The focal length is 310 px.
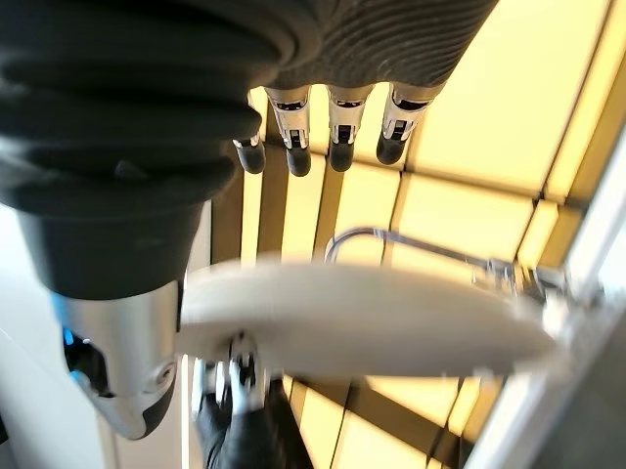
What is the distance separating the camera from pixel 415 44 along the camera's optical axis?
7.0 centimetres

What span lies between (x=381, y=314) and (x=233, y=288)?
0.314ft

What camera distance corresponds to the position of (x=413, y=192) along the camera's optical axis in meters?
0.741

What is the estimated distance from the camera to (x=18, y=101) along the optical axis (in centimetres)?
4.3

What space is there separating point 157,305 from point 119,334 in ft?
0.033

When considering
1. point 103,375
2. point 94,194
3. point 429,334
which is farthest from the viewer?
point 429,334

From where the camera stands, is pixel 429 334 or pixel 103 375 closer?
pixel 103 375

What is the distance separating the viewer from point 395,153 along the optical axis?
0.165 m

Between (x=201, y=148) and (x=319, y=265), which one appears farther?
(x=319, y=265)

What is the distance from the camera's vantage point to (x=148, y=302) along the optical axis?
69mm

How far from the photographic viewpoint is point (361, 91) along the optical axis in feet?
0.380

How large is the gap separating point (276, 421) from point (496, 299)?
0.547 ft

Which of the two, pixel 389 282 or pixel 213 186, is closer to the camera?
pixel 213 186

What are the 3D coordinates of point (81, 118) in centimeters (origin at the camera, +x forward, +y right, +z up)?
(4.4, -3.1, 1.9)

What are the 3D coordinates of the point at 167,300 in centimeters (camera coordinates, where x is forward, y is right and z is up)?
(7.3, -3.1, -1.2)

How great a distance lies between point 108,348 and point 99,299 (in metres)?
0.014

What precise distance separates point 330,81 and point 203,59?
0.047m

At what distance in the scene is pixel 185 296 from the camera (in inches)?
7.29

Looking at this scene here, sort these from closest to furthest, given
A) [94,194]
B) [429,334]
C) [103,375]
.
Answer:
[94,194] < [103,375] < [429,334]

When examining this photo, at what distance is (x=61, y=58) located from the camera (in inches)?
1.59

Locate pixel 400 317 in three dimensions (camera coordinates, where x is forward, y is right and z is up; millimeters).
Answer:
(199, 66, -44)

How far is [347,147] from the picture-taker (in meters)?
0.174

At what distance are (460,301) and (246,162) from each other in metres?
0.162
